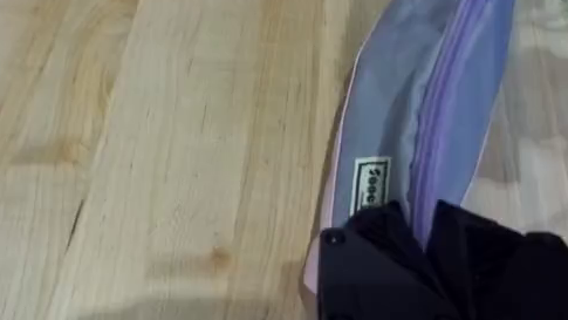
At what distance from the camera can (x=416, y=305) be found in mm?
115

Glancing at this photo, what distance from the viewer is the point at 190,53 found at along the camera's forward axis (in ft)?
1.02

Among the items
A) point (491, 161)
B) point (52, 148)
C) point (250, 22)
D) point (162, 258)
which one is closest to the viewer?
point (162, 258)

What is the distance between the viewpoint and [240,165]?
27.8 cm

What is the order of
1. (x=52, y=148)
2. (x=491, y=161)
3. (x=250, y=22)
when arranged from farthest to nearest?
1. (x=250, y=22)
2. (x=491, y=161)
3. (x=52, y=148)

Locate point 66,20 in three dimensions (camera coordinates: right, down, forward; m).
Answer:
(-0.152, -0.097, 0.314)

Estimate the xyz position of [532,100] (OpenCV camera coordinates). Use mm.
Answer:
(194, -47, 324)

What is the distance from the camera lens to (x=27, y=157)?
0.27 meters

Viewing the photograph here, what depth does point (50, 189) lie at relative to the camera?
0.855 feet

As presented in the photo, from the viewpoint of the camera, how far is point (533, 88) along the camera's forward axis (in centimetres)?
32.8

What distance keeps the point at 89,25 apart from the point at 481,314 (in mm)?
309

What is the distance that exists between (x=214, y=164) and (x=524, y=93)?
244 millimetres

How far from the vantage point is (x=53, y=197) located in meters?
0.26

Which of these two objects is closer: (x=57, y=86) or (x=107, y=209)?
(x=107, y=209)

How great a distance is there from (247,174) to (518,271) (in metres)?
0.18

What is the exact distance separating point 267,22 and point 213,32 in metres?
0.04

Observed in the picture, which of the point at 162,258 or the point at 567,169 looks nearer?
the point at 162,258

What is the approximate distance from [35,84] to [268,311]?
0.21 meters

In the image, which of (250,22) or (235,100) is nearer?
(235,100)

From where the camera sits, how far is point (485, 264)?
13.5cm

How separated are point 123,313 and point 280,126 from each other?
0.15 m

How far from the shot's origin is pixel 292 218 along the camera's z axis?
0.27 m

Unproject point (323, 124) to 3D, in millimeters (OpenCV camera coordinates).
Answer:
(28, -24, 296)
